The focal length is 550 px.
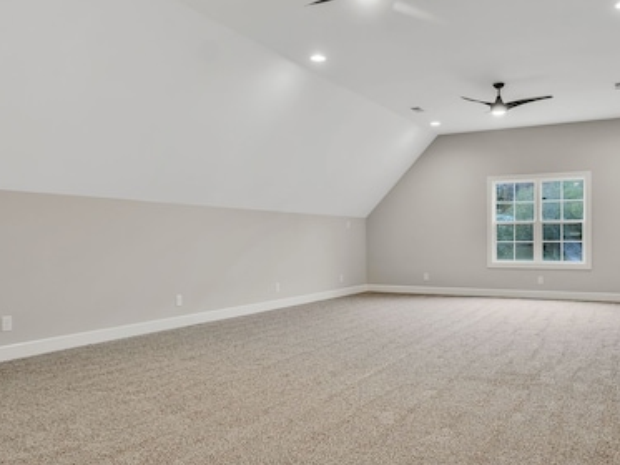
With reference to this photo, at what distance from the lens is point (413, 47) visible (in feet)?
18.2

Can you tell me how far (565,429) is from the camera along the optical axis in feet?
9.07

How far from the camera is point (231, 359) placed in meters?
4.69

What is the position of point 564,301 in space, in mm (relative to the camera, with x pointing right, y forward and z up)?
(4151, 8567, -1123)

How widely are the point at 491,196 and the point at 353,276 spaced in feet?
9.54

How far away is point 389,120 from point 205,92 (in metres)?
3.62

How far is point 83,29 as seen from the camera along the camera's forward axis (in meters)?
4.33

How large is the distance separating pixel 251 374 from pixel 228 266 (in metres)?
3.28

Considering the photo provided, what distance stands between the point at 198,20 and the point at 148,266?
270 centimetres

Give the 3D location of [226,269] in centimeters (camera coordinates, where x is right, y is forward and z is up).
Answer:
(-107, 729, -49)

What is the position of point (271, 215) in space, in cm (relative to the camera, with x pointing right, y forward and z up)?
(-54, 816, 25)

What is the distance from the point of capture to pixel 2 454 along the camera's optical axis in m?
2.70

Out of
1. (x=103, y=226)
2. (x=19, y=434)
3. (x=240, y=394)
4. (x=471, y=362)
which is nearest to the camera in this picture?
(x=19, y=434)

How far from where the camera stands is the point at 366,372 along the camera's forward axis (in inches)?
161

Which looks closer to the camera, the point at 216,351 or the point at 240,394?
the point at 240,394

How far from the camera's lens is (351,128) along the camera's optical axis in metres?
7.92

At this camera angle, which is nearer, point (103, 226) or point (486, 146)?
point (103, 226)

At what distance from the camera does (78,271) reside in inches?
215

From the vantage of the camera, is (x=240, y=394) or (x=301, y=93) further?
(x=301, y=93)

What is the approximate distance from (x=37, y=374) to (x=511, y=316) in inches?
212

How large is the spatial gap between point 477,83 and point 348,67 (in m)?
1.73

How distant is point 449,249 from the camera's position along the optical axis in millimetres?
9875

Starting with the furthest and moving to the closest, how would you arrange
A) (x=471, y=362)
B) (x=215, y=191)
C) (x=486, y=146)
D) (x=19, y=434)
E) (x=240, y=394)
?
(x=486, y=146) → (x=215, y=191) → (x=471, y=362) → (x=240, y=394) → (x=19, y=434)
